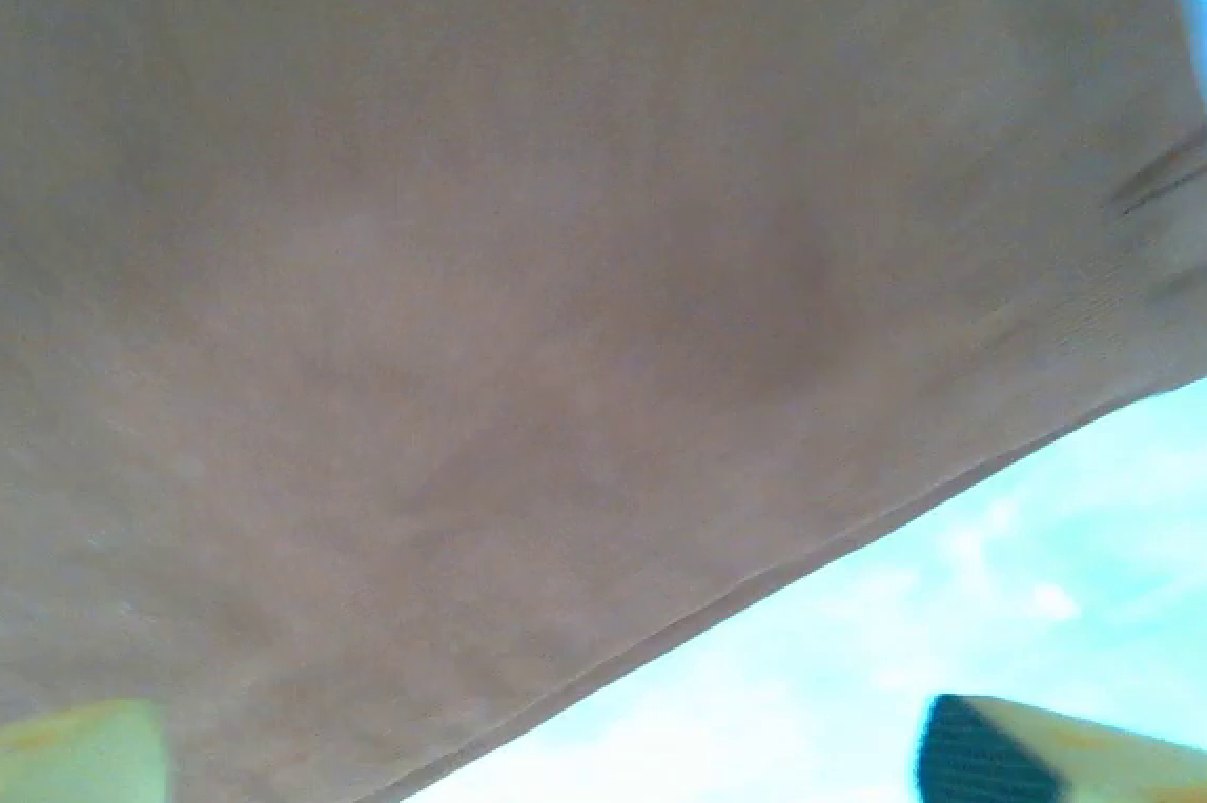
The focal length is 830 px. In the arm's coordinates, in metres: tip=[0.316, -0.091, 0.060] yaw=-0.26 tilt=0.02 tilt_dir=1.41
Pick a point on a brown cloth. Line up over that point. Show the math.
Brown cloth: at (404, 312)
Where the gripper would land: (545, 489)
Gap right in the image ≈ -0.022 m
Gap up in the image ≈ 0.032 m
Image right, in the arm's axes = (cos(yaw), sin(yaw)) = (cos(-0.26), sin(-0.26)) = (0.966, -0.257)
Image up, in the arm's axes = (-sin(yaw), cos(yaw)) = (0.257, 0.966)
Move = gap right × image right + gap up × image up = -0.022 × (0.966, -0.257) + 0.032 × (0.257, 0.966) = (-0.013, 0.037) m
New position = tip + move = (0.316, -0.091) + (-0.013, 0.037) = (0.303, -0.054) m
Distance to move = √((-0.013)² + 0.037²) = 0.039 m
Lined up before the move (within 0.02 m)? 0.039 ≥ 0.02, so no
